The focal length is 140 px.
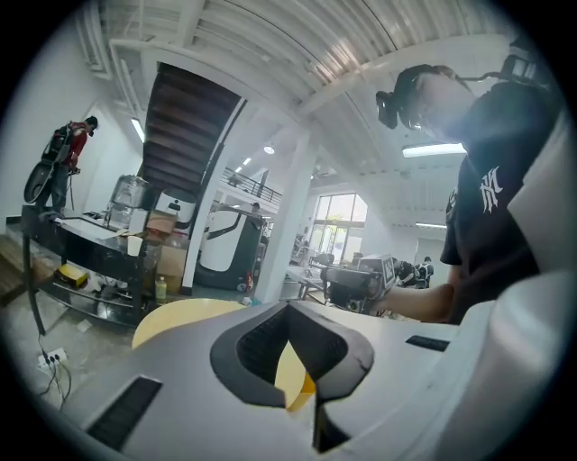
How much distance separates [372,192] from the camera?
9.889ft

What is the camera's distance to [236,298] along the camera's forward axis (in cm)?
146.4

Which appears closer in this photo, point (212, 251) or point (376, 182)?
point (212, 251)

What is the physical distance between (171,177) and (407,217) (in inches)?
247.96

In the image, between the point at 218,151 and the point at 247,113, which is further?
the point at 218,151

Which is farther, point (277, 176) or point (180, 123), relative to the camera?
point (277, 176)

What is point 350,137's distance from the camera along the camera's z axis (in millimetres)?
1747

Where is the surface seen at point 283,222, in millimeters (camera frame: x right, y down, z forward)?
(-68, -90, 1542)

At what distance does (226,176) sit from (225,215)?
5760 millimetres

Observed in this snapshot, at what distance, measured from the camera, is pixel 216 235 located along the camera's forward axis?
1518 millimetres

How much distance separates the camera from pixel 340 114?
1.420 meters

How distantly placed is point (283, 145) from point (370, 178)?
411.1 cm

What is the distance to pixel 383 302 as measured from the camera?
0.248 metres

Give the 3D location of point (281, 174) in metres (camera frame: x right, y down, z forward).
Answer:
(-0.446, -3.262, 7.503)

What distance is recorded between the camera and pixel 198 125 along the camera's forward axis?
1472mm

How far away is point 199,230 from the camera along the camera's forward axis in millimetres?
1179

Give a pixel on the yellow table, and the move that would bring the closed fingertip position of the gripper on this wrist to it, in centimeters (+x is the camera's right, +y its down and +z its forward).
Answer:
(180, 315), offset (-45.1, 29.4, 30.5)

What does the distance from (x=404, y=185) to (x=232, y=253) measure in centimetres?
341.5
